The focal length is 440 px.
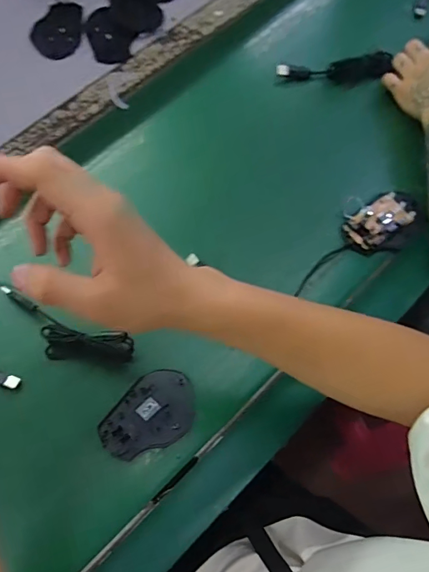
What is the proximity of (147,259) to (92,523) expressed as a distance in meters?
0.314

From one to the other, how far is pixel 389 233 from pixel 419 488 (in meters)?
0.331

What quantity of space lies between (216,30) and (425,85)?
1.026ft

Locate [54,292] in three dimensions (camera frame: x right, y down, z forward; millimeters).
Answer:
(-96, 6, 259)

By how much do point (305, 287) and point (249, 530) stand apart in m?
0.300

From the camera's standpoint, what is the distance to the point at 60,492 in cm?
42.1

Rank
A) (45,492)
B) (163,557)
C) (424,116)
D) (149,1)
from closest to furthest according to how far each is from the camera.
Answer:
(163,557) < (45,492) < (424,116) < (149,1)

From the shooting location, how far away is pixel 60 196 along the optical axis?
0.850ft

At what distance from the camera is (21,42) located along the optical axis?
28.22 inches

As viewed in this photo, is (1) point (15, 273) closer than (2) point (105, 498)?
Yes

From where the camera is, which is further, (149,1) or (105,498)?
(149,1)

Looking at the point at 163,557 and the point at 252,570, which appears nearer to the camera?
the point at 163,557

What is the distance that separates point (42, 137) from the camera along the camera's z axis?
0.621 metres

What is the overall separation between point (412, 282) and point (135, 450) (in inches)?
14.76

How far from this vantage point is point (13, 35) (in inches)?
28.40

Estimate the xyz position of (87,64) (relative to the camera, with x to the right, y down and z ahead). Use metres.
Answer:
(-0.187, -0.302, 0.700)

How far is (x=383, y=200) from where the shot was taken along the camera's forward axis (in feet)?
1.991

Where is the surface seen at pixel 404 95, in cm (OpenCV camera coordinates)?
(24.8, -23.7, 68.0)

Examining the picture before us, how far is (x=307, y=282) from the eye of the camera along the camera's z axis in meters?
0.540

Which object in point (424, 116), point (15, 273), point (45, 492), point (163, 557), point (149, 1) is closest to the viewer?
point (15, 273)

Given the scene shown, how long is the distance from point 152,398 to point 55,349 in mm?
122

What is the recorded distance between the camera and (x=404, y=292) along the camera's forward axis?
541mm

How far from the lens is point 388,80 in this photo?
0.705 m
